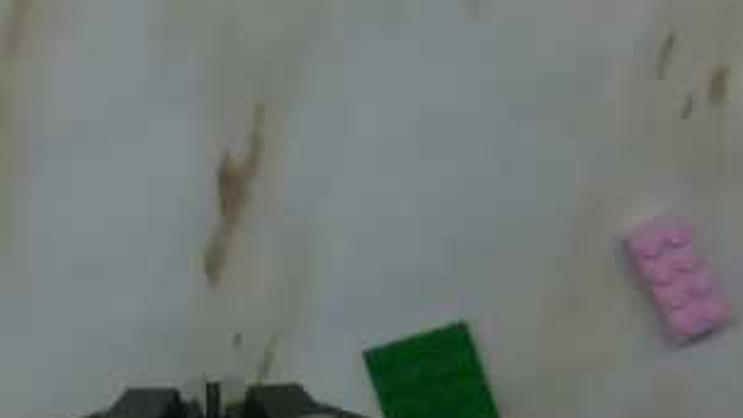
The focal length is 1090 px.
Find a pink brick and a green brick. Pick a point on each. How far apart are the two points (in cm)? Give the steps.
Pink brick: pixel (659, 244), depth ≈ 31.4 cm
Green brick: pixel (428, 375), depth ≈ 32.6 cm
Offset in the image plane ≈ 7.5 cm
Depth offset = 32.6 − 31.4 = 1.2 cm
Straight-line distance = √(offset in the image plane² + depth offset²) = √(7.5² + 1.2²) = 7.6 cm
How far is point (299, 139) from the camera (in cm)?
33.0
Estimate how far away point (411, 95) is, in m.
0.33
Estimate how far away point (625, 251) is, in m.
0.32
